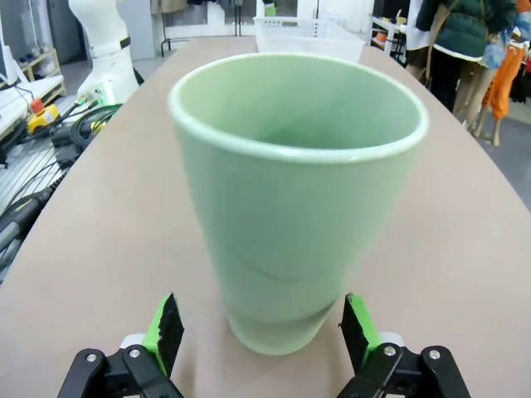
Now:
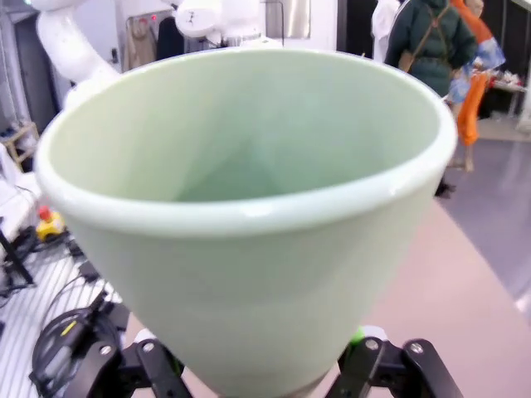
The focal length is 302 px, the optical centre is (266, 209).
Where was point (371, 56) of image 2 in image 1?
[408, 15]
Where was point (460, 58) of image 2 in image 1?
[498, 23]
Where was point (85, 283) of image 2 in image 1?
[59, 170]
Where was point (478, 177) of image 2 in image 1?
[503, 154]
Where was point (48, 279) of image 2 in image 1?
[26, 168]
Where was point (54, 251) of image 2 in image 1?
[40, 144]
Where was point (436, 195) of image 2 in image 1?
hidden
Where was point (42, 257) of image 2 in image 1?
[28, 149]
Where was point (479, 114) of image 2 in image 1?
[512, 94]
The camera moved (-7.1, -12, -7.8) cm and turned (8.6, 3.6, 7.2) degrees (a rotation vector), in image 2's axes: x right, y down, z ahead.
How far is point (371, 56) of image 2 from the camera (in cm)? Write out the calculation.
Same point in image 1: (408, 15)
Lens distortion: too large to triangulate
Estimated depth ≈ 289.0 cm
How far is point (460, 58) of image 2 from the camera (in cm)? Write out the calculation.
Same point in image 1: (498, 23)
Lens distortion: too large to triangulate
Estimated depth ≈ 147.7 cm
